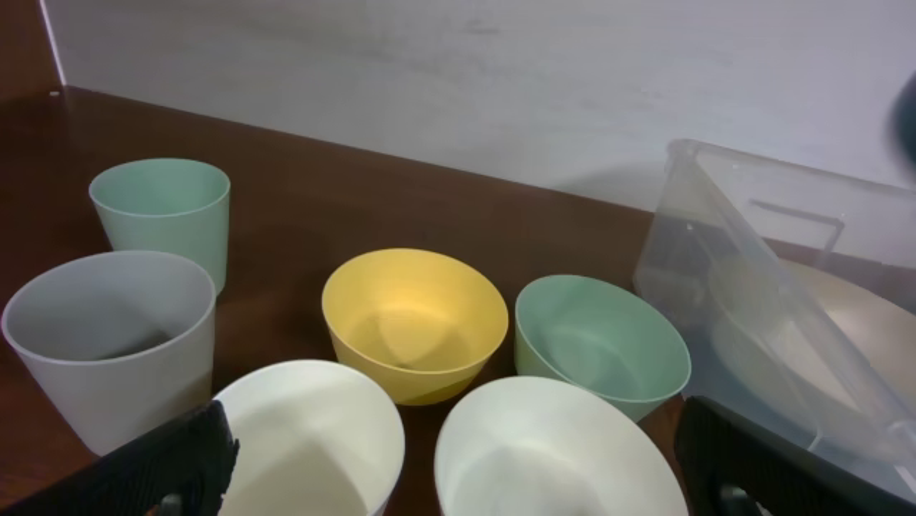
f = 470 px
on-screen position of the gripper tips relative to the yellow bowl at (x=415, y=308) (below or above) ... below
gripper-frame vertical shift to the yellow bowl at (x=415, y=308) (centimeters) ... down: 12.0
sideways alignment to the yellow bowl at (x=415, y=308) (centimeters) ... left: 3.4
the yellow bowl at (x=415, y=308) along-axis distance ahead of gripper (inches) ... 9.3
